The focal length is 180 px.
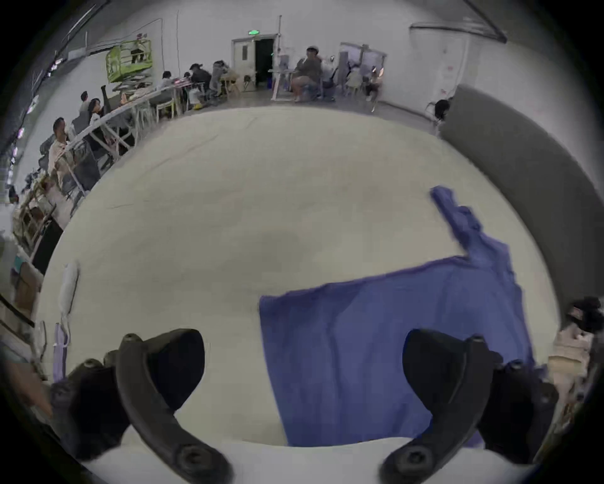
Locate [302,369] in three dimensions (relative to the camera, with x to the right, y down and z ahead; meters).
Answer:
(0.000, 0.142, 0.168)

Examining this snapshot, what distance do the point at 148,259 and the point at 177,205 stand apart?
0.432ft

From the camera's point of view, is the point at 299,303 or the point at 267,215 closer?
the point at 299,303

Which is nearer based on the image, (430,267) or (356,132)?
(430,267)

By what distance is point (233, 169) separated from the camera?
0.395 m

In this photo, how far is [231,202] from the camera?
32.2cm

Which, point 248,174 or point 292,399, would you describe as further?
point 248,174

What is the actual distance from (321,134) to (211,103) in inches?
172.73

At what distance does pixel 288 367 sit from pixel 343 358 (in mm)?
63

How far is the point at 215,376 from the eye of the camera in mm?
154

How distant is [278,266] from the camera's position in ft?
0.813

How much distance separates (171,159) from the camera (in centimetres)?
43.8

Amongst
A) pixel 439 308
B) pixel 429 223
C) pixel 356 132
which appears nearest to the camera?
pixel 439 308

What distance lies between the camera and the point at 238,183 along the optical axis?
35.9 centimetres

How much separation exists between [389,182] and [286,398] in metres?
0.477

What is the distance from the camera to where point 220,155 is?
17.35 inches

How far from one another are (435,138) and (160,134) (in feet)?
5.648

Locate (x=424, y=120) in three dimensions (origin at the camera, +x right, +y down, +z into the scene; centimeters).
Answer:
(464.0, -463.1, 469.1)

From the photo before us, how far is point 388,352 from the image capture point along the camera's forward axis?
179 millimetres

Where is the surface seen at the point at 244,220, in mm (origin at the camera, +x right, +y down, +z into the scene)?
(-99, -38, 296)

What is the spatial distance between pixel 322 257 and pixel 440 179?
0.546 m

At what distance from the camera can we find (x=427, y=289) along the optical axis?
9.04 inches

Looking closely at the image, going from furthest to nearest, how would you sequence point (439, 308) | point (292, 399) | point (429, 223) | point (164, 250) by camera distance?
point (429, 223), point (164, 250), point (439, 308), point (292, 399)
